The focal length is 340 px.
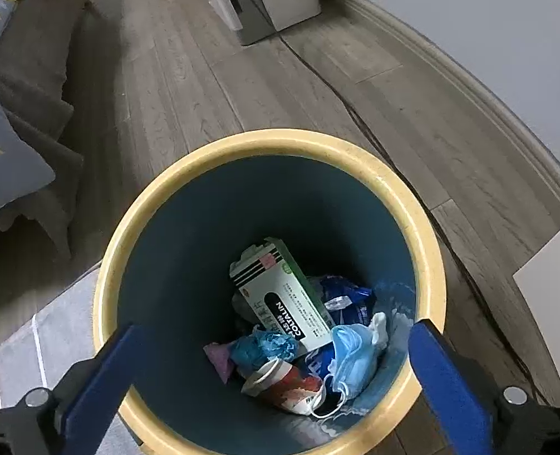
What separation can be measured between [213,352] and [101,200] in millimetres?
507

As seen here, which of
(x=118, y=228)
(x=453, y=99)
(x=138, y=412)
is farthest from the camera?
(x=453, y=99)

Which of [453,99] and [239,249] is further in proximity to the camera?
[453,99]

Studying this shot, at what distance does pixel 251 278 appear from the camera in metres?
0.38

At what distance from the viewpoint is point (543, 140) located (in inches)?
15.01

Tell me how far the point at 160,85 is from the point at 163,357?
2.486 feet

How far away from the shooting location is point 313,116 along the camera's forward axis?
2.030ft

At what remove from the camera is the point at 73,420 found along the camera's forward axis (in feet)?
0.20

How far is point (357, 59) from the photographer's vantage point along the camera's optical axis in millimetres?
658

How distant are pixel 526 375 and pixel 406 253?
12.83 inches

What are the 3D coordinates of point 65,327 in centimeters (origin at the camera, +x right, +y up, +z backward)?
(-21.6, -10.0, -28.6)

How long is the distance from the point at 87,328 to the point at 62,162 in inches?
20.68

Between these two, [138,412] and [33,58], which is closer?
[138,412]

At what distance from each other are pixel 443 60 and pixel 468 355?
488 millimetres

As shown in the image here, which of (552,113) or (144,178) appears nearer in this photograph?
(552,113)

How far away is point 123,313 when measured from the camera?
256 millimetres

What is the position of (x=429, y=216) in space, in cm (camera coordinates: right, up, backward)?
(22.2, 1.6, -47.6)

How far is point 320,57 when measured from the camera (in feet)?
2.27

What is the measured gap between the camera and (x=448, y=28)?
45.0cm

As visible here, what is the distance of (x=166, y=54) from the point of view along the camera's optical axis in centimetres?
89.0

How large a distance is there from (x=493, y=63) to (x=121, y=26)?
137.8cm

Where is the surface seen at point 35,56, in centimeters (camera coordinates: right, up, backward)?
(-70.3, 50.0, -71.1)

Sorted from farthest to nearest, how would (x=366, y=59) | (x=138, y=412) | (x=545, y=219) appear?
(x=366, y=59) > (x=545, y=219) > (x=138, y=412)
